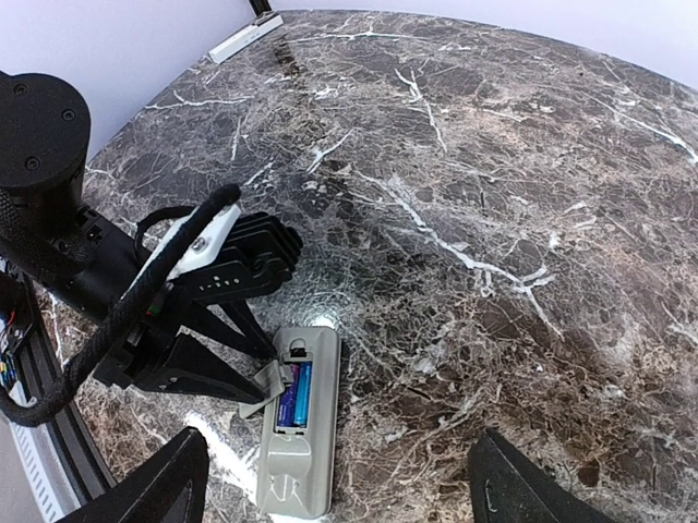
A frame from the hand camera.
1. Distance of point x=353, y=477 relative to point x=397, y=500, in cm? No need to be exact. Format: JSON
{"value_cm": 3}
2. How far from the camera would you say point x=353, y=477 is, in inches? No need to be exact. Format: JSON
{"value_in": 8}
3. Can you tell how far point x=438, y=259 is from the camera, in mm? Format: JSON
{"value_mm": 275}
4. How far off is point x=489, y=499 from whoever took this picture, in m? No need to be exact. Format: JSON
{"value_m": 0.08}
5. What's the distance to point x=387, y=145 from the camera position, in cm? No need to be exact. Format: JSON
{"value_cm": 35}
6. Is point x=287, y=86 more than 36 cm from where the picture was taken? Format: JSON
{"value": true}
